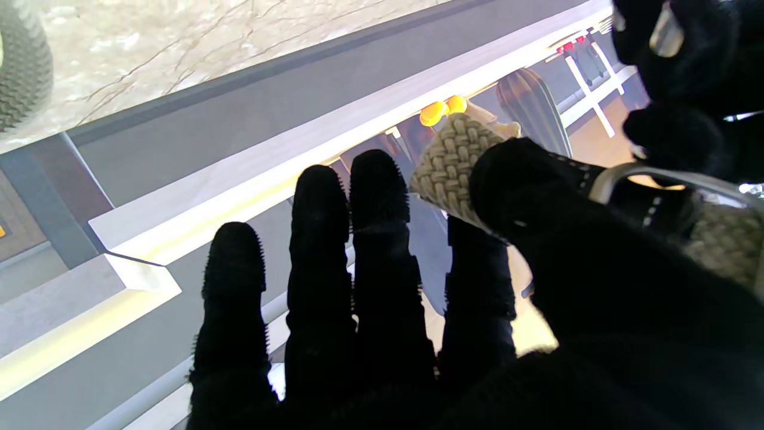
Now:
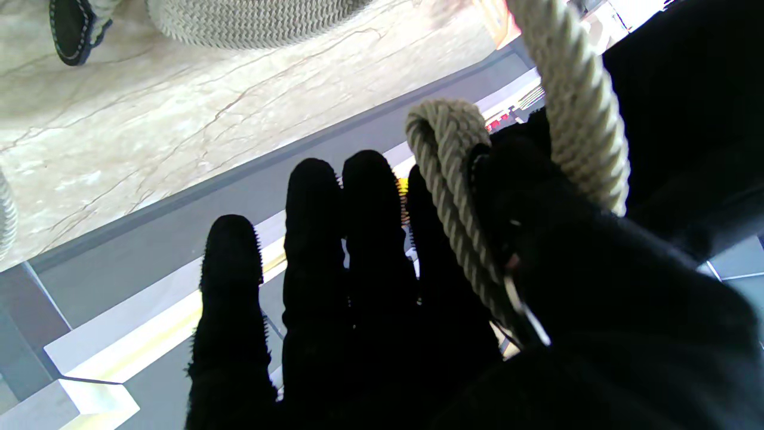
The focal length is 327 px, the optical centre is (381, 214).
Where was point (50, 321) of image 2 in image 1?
[92, 196]
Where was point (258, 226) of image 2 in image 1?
[299, 127]
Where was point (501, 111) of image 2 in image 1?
[578, 32]
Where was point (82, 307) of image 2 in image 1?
[123, 186]
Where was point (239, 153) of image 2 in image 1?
[285, 39]
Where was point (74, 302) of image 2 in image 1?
[114, 180]
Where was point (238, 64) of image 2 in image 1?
out of view
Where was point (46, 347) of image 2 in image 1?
[91, 222]
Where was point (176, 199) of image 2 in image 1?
[215, 85]
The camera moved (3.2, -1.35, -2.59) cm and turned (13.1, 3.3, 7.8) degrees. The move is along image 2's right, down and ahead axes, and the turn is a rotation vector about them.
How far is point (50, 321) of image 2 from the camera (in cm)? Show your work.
Match in image 1: (92, 196)
Lens distortion: small
With the camera's turn undone = (92, 196) rotated by (-13.1, -3.3, -7.8) degrees = (53, 317)
Parallax in y = 317 - 321 = -4 px, too small to triangulate
Depth: about 30.4 cm
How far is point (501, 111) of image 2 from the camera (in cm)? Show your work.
Match in image 1: (578, 32)
Lens distortion: small
With the camera's turn undone = (578, 32) rotated by (-13.1, -3.3, -7.8) degrees = (518, 104)
Parallax in x = 518 - 501 = 17 px
Pixels from centre = 518 - 381 = 137 px
Depth = (focal length * move right - pixels from centre * move ahead) / parallax = (327 * 3.2 - 137 * (-2.59)) / 17 = (1046.4 - (-354.83)) / 17 = 1401.23 / 17 = 82.4 cm
